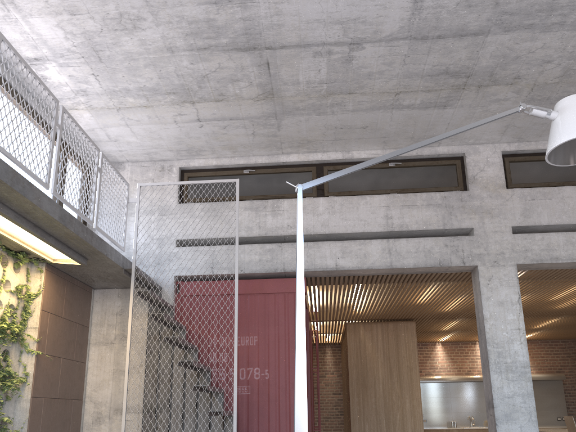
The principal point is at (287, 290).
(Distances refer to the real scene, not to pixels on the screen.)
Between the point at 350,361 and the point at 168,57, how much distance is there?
7.06 meters

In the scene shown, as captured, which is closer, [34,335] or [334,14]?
[334,14]

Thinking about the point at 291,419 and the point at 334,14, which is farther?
the point at 291,419

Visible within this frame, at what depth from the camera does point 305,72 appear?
5732 millimetres

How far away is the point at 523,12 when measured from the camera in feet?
16.1

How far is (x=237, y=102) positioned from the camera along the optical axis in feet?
20.6

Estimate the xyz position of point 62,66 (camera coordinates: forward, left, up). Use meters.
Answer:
(5.58, 2.55, 2.53)

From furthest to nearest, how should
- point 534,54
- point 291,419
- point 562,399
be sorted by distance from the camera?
point 562,399, point 291,419, point 534,54

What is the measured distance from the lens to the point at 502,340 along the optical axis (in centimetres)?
662

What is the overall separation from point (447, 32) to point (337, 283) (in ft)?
12.3

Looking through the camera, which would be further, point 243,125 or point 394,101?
point 243,125

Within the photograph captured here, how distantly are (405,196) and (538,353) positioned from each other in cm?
941

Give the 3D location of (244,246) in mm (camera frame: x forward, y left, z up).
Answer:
(7214, 629, 647)

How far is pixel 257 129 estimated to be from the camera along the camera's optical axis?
6867 millimetres

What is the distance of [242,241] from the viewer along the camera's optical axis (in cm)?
744

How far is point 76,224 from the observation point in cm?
504

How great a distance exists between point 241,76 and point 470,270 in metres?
4.12

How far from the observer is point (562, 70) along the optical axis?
18.9 feet

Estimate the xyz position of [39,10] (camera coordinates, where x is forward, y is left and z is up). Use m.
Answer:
(4.81, 2.42, 2.73)

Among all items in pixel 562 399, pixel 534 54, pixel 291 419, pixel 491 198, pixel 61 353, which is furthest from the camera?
pixel 562 399

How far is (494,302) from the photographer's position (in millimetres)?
6742

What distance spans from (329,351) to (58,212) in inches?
424

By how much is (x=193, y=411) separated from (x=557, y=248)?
550cm
